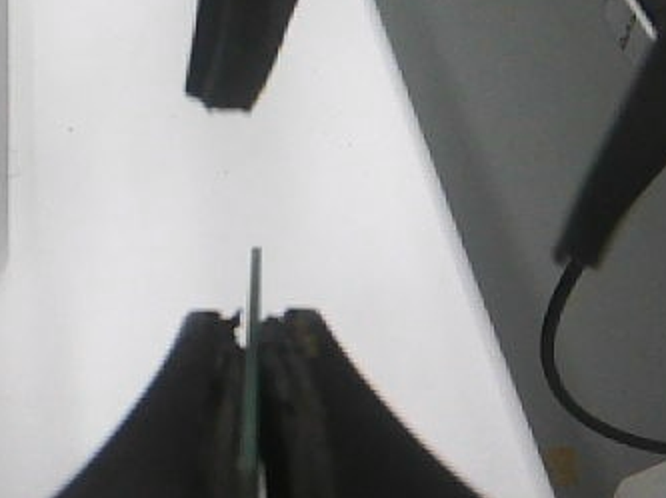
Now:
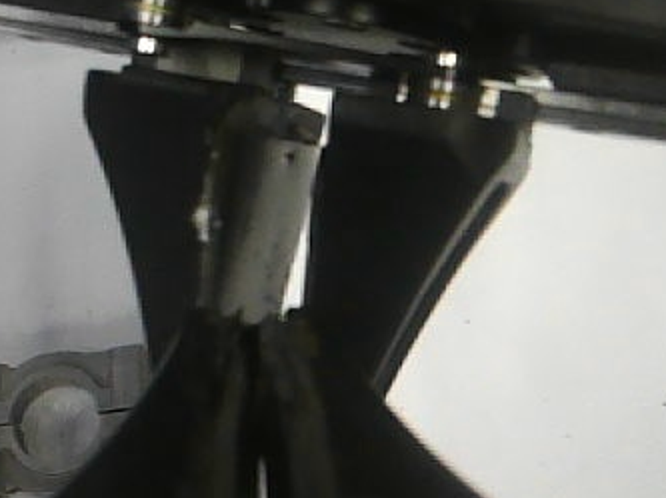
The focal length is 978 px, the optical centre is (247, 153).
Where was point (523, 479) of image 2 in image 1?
out of view
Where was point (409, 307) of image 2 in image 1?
moved
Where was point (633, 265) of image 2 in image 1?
out of view
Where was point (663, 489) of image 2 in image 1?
out of view
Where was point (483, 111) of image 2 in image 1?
out of view
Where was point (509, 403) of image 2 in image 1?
out of view
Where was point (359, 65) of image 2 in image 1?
moved
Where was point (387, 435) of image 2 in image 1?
on the gripper
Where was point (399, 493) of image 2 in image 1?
on the gripper
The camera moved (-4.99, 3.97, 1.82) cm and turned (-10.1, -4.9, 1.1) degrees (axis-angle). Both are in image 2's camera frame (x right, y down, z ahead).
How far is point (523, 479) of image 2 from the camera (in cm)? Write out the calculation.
Same point in image 1: out of view, so can't triangulate
Depth by eye ≈ 27.8 cm
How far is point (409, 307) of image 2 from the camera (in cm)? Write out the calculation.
Same point in image 1: it moved, so can't triangulate
Depth by eye ≈ 12.4 cm
